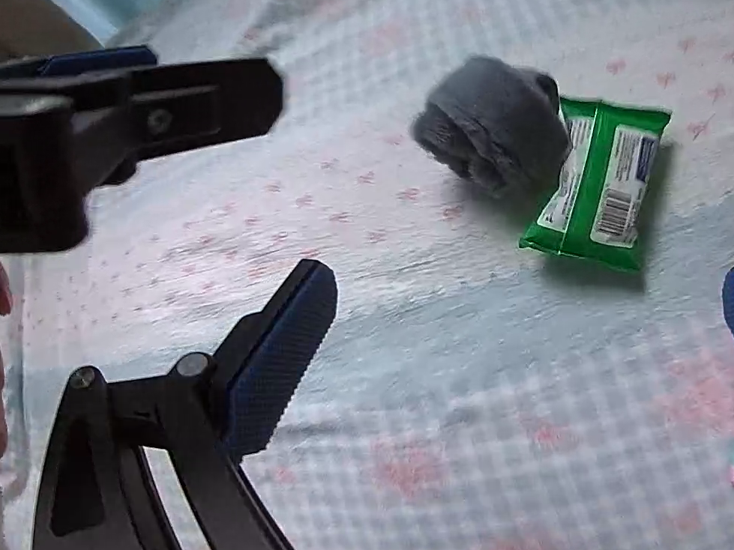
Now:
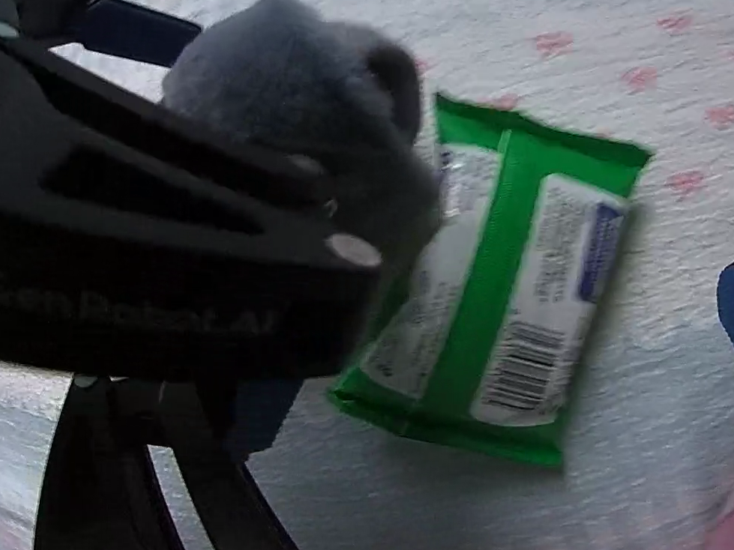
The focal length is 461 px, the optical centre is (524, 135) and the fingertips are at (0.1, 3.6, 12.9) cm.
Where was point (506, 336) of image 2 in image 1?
[604, 197]
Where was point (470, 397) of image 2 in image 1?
[590, 228]
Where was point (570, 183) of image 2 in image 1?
[629, 129]
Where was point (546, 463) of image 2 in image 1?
[632, 273]
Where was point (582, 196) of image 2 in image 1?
[635, 133]
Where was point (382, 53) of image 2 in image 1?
[538, 77]
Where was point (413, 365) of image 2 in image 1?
[562, 214]
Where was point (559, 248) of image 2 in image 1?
[626, 156]
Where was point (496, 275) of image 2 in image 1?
[597, 170]
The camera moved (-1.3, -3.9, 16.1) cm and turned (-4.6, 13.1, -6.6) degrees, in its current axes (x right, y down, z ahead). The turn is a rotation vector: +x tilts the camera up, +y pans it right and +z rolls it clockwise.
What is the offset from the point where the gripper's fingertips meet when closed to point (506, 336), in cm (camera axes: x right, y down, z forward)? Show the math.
Match in image 1: (604, 197)
Lens distortion: too large to triangulate
Estimated depth ~ 11.9 cm
Right of the camera ~ -0.5 cm
Down from the camera ~ 5.6 cm
From the fingertips = (right, down, depth) - fingertips = (-0.5, 5.6, 11.9) - (0.1, 3.6, 12.9) = (-0.6, 2.0, -1.0) cm
If I closed now, would that point be between the fingertips? maybe
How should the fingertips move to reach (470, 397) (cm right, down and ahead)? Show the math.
Match in image 1: (590, 228)
Lens distortion: too large to triangulate
Estimated depth ~ 11.4 cm
Right of the camera ~ -1.5 cm
Down from the camera ~ 7.4 cm
From the fingertips = (right, down, depth) - fingertips = (-1.5, 7.4, 11.4) - (0.1, 3.6, 12.9) = (-1.6, 3.8, -1.5) cm
If I closed now, would that point be between the fingertips? no
